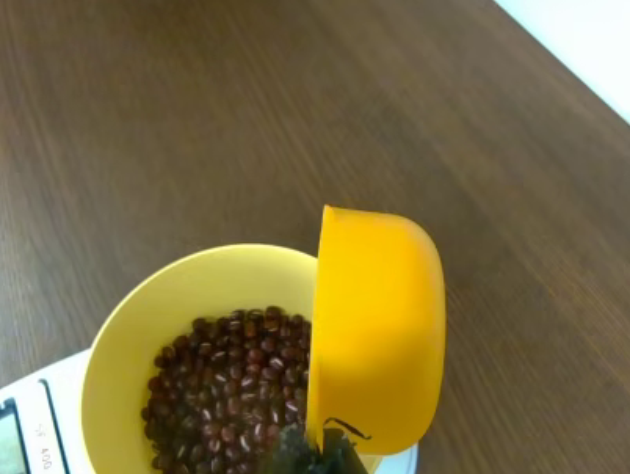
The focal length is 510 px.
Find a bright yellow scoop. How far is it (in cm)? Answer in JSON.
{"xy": [376, 368], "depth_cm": 10.7}
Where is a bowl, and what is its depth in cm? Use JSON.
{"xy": [231, 277], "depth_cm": 23.2}
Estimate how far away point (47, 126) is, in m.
0.379
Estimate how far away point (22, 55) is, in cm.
42.1
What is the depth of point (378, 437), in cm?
11.1
